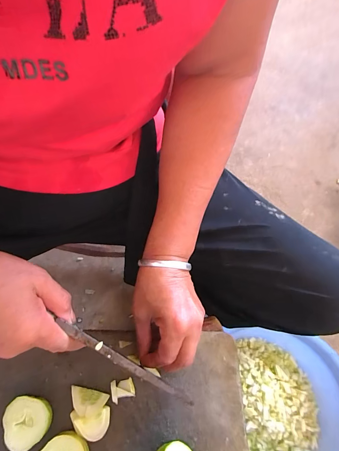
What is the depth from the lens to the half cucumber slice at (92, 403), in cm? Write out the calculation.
Opposite edges: (71, 397), (109, 397)
True size parallel to the image plane ≈ 4.2 cm
Size in pixels = 109 − 71 = 38 px
Focal length ≈ 260 px
Distance = focal length × true size / size in pixels = 260 × 4.2 / 38 = 28.7 cm
